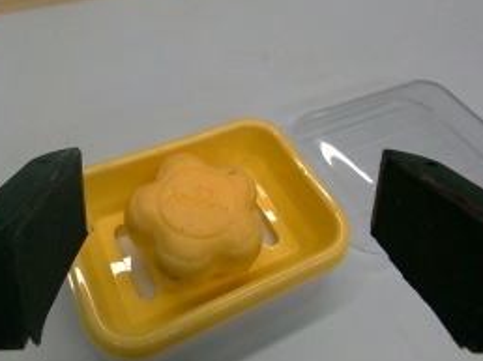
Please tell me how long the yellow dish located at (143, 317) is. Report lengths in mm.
approximately 128 millimeters
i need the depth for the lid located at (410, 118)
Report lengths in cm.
approximately 29.6 centimeters
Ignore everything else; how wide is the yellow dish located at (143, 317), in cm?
approximately 8.9 centimeters
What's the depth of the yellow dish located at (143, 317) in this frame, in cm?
approximately 18.9 centimeters
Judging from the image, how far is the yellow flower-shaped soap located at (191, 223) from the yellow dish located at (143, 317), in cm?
approximately 5.3 centimeters
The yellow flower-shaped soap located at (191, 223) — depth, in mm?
approximately 176 millimeters
